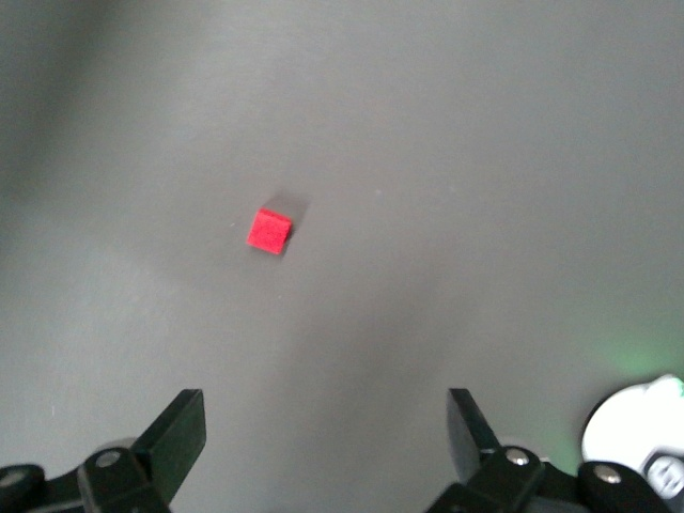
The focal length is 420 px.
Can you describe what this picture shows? A small red block sits on a plain grey surface, with two black gripper fingers at the bottom edge and a round white object in the lower right corner.
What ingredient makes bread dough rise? Yeast
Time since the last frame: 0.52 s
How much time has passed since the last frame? 0.52 s have passed since the last frame.
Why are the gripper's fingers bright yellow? They aren't yellow; they're black.
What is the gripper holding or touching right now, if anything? The gripper does not appear to be holding anything.
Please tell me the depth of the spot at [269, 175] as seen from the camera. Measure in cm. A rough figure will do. About 45 centimetres
